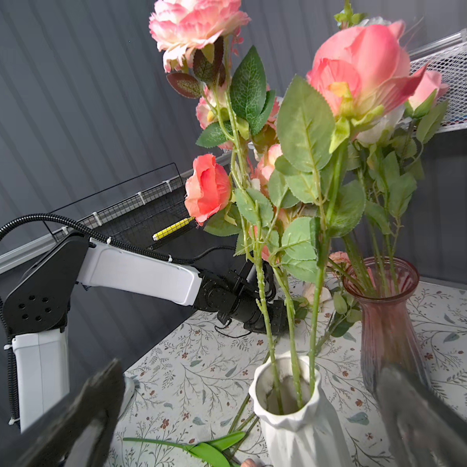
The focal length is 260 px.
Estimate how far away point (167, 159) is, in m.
0.81
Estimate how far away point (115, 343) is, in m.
0.75
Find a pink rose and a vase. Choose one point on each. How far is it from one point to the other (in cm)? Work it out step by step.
Pink rose: pixel (209, 183), depth ≈ 29.5 cm
Vase: pixel (305, 440), depth ≈ 23.1 cm
Gap across the image ≈ 24.2 cm
Depth gap = 29.5 − 23.1 = 6.4 cm
Straight-line distance = √(gap across the image² + depth gap²) = √(24.2² + 6.4²) = 25.0 cm
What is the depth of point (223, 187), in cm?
30.7
